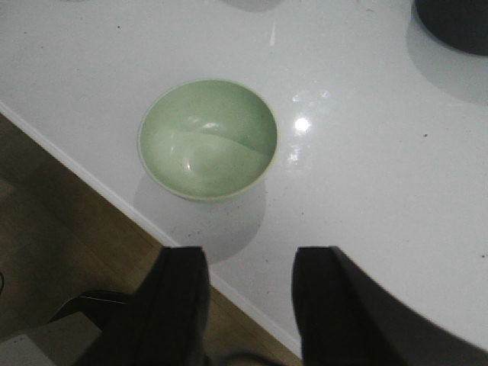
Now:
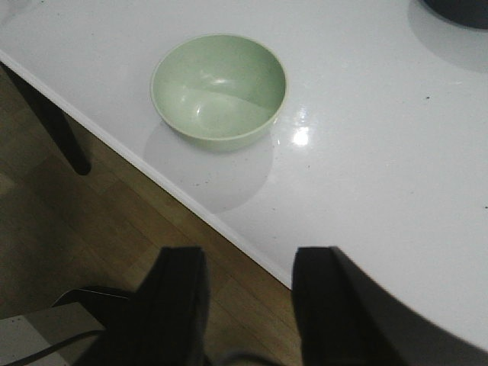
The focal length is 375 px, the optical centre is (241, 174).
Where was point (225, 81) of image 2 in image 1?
[216, 124]
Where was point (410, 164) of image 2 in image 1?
[406, 210]
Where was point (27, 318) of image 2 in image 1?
[29, 336]
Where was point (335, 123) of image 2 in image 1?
[330, 165]
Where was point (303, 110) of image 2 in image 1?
[296, 151]
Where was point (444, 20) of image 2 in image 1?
[444, 46]
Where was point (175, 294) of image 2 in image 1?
on the gripper
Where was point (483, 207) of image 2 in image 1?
[481, 256]
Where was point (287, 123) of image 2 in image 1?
[280, 166]
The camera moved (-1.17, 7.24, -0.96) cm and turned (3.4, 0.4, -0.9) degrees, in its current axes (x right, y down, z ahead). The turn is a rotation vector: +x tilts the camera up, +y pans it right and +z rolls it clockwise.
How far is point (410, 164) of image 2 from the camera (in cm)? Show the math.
Match in image 1: (406, 210)
Lens distortion: small
Without the rotation = (406, 210) rotated by (-3.4, -0.4, 0.9) degrees = (403, 235)
Parallax in y = 235 - 164 = 71 px
Pixels from centre = 235 - 174 = 61 px
Depth = (focal length * move down - pixels from centre * move ahead) / parallax = (375 * 7.24 - 61 * (-0.96)) / 71 = (2715 - (-58.56)) / 71 = 2773.56 / 71 = 39.1 cm
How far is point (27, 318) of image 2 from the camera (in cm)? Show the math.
Match in image 1: (29, 336)
Lens distortion: small
Without the rotation = (29, 336) rotated by (-3.4, -0.4, 0.9) degrees = (17, 360)
Parallax in y = 360 - 318 = 42 px
Pixels from centre = 360 - 174 = 186 px
Depth = (focal length * move down - pixels from centre * move ahead) / parallax = (375 * 7.24 - 186 * (-0.96)) / 42 = (2715 - (-178.56)) / 42 = 2893.56 / 42 = 68.9 cm
